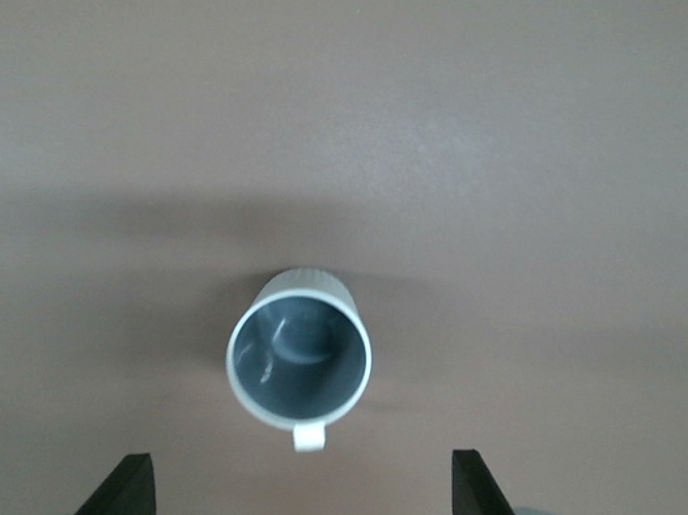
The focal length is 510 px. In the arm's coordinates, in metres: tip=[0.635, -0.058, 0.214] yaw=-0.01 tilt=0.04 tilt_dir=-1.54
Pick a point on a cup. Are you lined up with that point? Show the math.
Cup: pixel (300, 364)
Where the gripper would land: (318, 312)
Offset right in the picture ≈ -0.015 m
Offset up in the picture ≈ -0.039 m
Picture right, in the arm's axes = (cos(yaw), sin(yaw)) = (cos(-0.01), sin(-0.01)) = (1.000, -0.010)
Picture up, in the arm's axes = (-sin(yaw), cos(yaw)) = (0.010, 1.000)
Move = offset right × picture right + offset up × picture up = -0.015 × (1.000, -0.010) + (-0.039) × (0.010, 1.000) = (-0.015, -0.039) m
Goal = tip + move = (0.635, -0.058) + (-0.015, -0.039) = (0.620, -0.097) m
Distance to move = √((-0.015)² + (-0.039)²) = 0.042 m
Lined up (within 0.02 m)? 0.042 ≥ 0.02, so no
